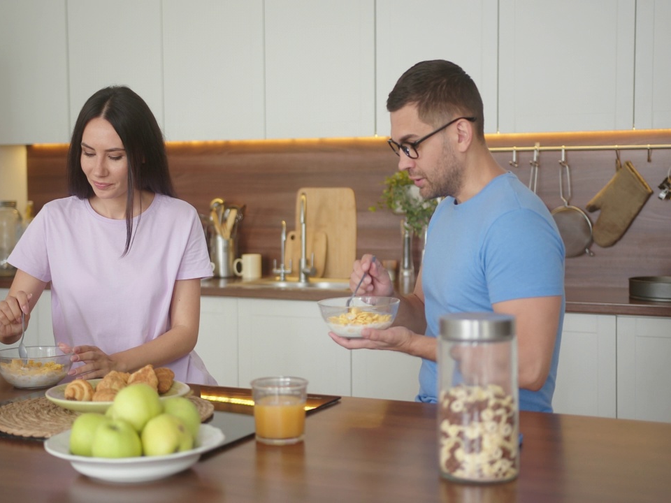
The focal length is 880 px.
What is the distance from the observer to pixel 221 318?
3.51 metres

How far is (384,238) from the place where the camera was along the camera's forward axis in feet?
12.6

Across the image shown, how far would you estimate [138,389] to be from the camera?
1226 mm

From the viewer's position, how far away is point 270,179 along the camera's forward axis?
4.00m

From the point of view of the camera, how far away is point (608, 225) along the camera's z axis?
349 cm

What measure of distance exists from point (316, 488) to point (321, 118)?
252 centimetres

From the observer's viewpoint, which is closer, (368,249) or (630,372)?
(630,372)

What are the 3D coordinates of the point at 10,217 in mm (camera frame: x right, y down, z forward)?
(-1511, -158, 4040)

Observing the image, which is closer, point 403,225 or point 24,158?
point 403,225

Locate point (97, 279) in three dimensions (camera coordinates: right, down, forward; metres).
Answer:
(-0.60, 0.07, 2.20)

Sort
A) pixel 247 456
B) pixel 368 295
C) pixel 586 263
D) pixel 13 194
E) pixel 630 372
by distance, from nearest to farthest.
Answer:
pixel 247 456 → pixel 368 295 → pixel 630 372 → pixel 586 263 → pixel 13 194

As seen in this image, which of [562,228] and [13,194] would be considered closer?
[562,228]

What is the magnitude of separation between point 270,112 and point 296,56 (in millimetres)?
249

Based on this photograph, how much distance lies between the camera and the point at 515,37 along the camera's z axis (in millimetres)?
3249

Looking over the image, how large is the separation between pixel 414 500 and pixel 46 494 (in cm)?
49

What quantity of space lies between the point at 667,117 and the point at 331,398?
6.47 ft

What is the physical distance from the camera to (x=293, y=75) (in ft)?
11.7

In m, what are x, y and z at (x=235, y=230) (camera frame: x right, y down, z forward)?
(-0.46, -0.09, 4.00)

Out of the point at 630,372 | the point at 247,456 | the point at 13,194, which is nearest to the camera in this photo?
the point at 247,456

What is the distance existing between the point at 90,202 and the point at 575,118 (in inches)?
71.6

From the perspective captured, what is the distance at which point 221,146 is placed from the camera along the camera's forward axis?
13.3 ft

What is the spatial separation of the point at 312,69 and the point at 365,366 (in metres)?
1.21

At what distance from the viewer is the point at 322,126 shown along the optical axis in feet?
11.6
